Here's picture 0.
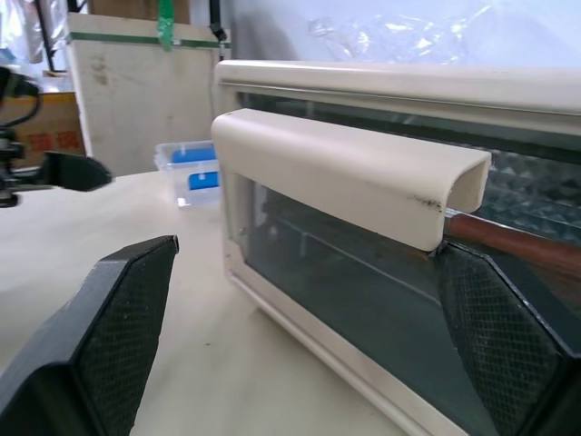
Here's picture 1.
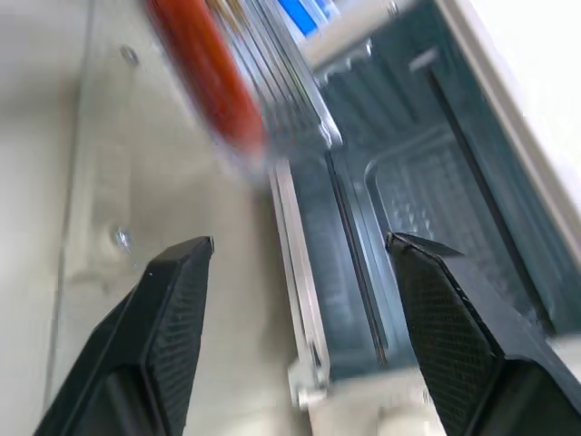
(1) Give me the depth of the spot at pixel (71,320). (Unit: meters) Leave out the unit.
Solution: 0.15
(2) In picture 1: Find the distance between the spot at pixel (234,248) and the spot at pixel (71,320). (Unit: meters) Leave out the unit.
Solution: 0.13
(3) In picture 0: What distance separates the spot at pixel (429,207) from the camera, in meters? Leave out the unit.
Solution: 0.09
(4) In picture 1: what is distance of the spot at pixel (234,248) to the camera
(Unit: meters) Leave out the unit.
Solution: 0.27
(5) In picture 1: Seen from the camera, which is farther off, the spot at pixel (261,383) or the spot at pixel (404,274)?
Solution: spot at pixel (261,383)
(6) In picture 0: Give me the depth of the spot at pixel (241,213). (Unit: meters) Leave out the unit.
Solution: 0.27
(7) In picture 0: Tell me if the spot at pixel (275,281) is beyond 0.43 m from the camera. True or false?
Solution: False
